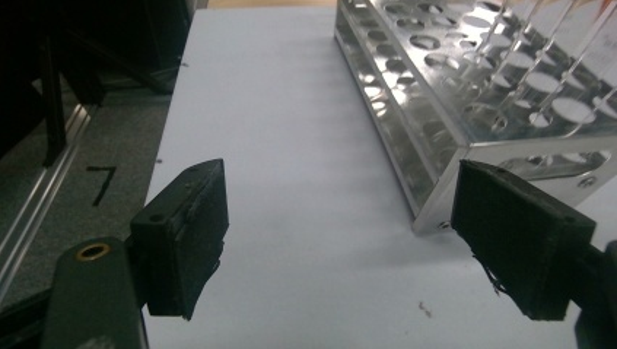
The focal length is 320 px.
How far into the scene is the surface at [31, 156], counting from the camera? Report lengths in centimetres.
107.5 centimetres.
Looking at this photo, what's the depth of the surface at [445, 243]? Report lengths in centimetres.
18.5 centimetres.
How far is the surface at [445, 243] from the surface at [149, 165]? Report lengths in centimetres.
108.4 centimetres.
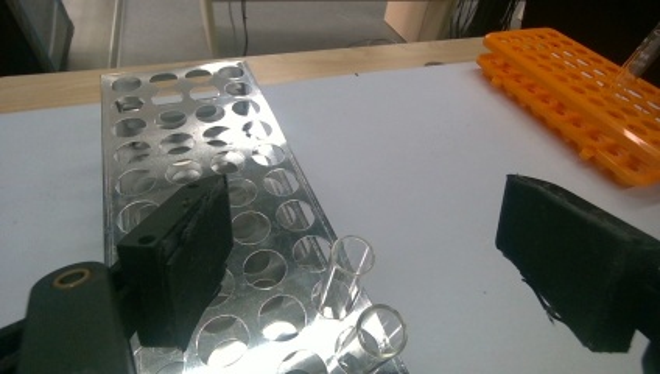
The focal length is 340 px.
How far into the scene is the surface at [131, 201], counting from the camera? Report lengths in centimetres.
16.6 centimetres.
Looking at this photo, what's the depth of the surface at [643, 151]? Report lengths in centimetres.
29.8 centimetres.
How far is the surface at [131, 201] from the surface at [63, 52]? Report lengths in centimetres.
170.5 centimetres.
